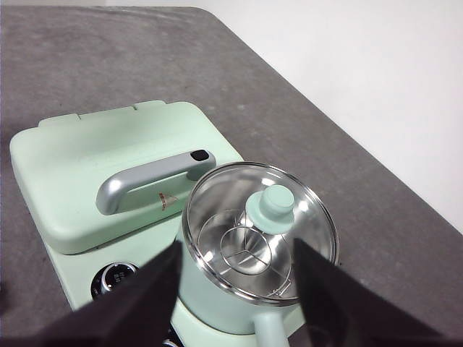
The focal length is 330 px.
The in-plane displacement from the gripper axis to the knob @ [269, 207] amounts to 1.1in to the right and 2.3in down.
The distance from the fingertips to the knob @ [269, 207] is 6.4in.
